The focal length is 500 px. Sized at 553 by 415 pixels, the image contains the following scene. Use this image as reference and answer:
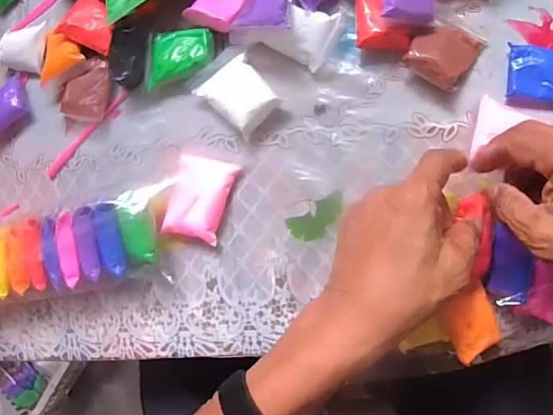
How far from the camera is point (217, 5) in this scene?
387 mm

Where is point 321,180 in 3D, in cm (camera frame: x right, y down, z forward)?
(3.5, -2.1, 39.0)

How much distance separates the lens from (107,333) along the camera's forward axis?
419mm

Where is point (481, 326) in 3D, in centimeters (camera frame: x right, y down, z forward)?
(14.8, 8.6, 33.6)

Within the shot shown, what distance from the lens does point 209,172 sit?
0.390m

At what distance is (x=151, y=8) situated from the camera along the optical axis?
1.345 ft

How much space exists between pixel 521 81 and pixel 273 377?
29.0 centimetres

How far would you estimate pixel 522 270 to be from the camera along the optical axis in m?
0.341

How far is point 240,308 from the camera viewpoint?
15.70 inches

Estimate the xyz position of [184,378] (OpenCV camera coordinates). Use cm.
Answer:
(-10.1, 17.4, 50.1)

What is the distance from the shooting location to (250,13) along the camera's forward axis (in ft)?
1.246

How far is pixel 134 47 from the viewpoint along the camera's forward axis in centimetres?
39.8

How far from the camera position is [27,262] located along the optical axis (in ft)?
1.304
